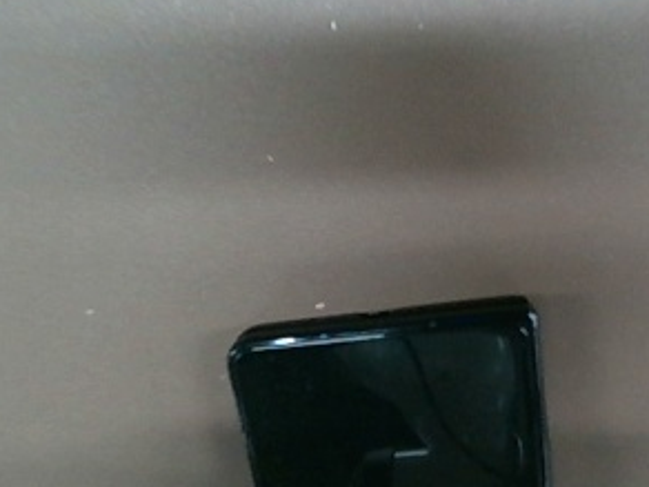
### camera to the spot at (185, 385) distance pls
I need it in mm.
210 mm.

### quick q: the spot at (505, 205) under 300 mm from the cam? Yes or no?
Yes.

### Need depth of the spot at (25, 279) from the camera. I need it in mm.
207 mm.

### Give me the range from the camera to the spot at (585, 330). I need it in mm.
194 mm.

